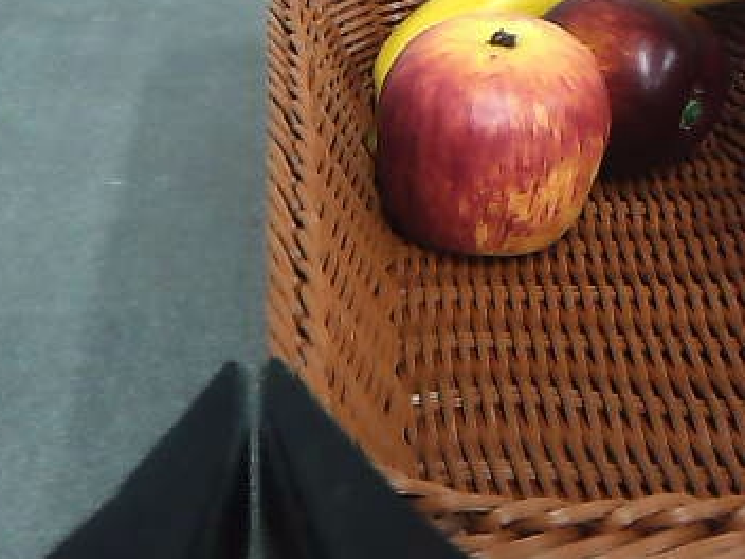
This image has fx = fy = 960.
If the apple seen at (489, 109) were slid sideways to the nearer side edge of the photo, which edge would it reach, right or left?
right
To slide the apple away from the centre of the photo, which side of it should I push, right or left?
left
